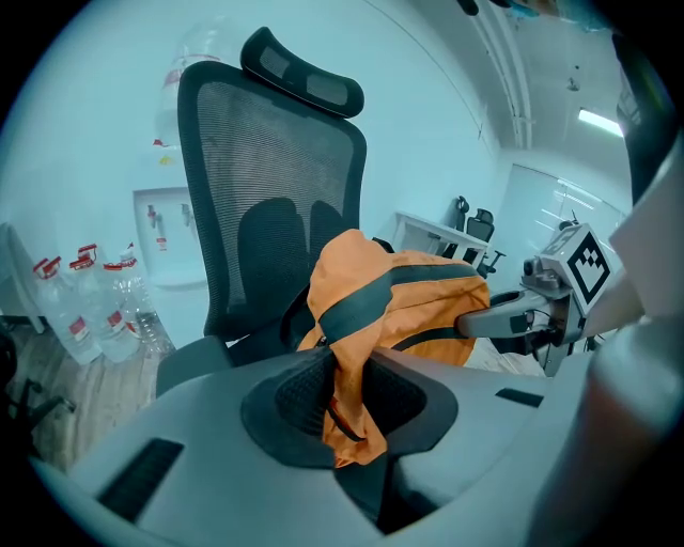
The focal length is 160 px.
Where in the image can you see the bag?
(401,294)

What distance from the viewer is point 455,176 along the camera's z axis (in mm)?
1422

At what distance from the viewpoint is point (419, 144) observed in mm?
1001

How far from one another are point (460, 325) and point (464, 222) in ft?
7.747

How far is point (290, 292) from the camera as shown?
1.273 ft

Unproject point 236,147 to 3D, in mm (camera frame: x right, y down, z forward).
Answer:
(-193, -224, 223)

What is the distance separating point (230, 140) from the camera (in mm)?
210

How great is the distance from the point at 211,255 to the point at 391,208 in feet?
3.940

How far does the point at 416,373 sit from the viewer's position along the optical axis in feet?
0.202

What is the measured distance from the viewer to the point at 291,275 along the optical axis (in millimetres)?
373

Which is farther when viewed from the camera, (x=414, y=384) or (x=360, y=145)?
(x=360, y=145)

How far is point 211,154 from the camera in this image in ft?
0.637

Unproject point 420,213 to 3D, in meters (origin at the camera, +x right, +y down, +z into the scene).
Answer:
(0.734, -0.528, 1.374)

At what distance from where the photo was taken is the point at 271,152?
27.5 centimetres

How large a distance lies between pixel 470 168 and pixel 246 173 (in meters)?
2.468

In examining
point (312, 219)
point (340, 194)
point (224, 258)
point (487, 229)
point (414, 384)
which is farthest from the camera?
point (487, 229)

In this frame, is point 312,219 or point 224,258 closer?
point 224,258

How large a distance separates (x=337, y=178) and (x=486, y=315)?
1.520 feet
